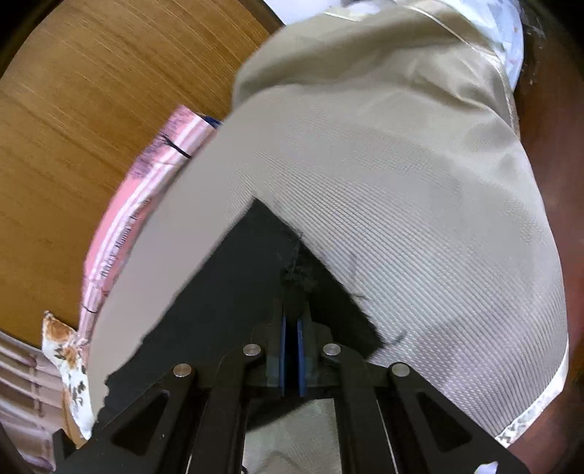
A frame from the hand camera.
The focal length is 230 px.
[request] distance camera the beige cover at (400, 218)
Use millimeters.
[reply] 161
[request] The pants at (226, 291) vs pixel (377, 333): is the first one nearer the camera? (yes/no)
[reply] no
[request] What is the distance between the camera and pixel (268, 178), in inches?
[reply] 10
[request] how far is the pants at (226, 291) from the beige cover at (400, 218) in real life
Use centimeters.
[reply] 18
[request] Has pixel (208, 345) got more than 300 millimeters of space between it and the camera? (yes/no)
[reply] no
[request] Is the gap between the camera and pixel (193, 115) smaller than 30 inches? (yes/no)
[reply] yes
